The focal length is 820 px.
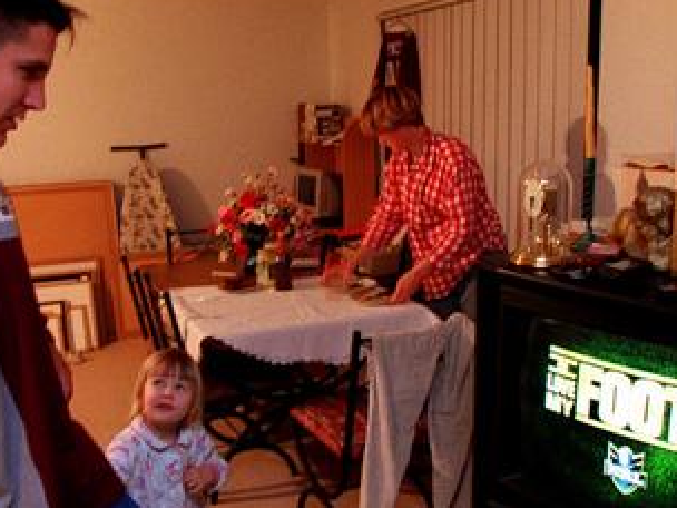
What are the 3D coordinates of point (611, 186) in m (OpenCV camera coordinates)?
(1.22, -0.30, 3.67)

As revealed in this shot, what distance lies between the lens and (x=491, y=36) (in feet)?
14.3

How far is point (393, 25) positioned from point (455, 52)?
0.83 m

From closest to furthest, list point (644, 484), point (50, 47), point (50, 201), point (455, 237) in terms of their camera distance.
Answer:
1. point (50, 47)
2. point (644, 484)
3. point (455, 237)
4. point (50, 201)

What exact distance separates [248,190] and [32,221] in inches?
105

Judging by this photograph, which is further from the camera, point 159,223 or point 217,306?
point 159,223

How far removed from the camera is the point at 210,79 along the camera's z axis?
6357 mm

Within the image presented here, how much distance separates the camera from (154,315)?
12.1 ft

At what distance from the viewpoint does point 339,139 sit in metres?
6.03

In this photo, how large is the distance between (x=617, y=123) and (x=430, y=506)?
1812mm

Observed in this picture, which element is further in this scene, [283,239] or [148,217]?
[148,217]

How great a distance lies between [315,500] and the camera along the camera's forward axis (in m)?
3.37

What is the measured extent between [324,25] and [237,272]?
3.66m

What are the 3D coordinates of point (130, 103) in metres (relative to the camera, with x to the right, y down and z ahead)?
(-1.54, -1.11, 6.12)

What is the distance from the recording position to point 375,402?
8.87 ft

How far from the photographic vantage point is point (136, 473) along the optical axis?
6.95 ft

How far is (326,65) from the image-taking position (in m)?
6.67

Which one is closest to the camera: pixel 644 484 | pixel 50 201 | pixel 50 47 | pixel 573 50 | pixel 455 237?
pixel 50 47

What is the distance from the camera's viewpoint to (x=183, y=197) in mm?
6354

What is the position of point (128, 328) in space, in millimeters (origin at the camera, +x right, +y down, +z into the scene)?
(-1522, 541, 5919)

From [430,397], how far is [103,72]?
4242mm

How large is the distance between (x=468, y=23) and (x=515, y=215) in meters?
1.09

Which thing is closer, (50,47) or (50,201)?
(50,47)
